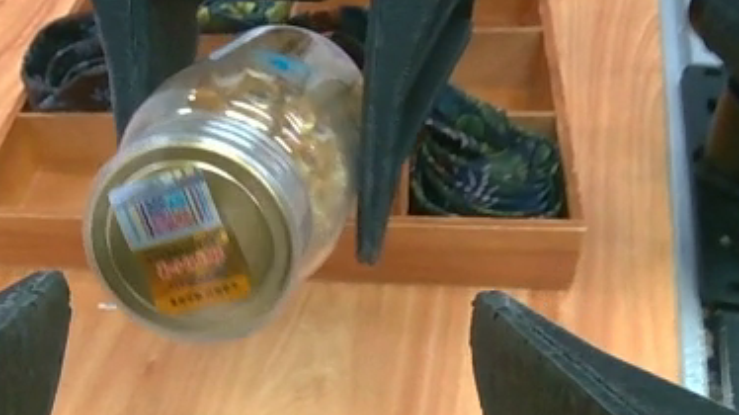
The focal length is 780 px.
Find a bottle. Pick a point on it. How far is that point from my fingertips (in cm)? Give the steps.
Where the fingertips would meet: pixel (267, 299), depth ~ 14.9 cm
Bottle: pixel (222, 200), depth ~ 12.9 cm
Forward = object depth - fingertip depth = 12.9 - 14.9 = -2.0 cm
Right of the fingertips ~ -0.7 cm
Down from the fingertips ~ -1.9 cm
Distance = sqrt(forward**2 + right**2 + down**2) = sqrt((-2.0)**2 + (-0.7)**2 + (-1.9)**2) = 2.8 cm
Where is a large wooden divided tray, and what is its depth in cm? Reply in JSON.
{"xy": [18, 214], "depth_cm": 43.4}
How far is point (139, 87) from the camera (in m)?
0.179
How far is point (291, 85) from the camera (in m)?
0.162
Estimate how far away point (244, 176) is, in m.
0.128
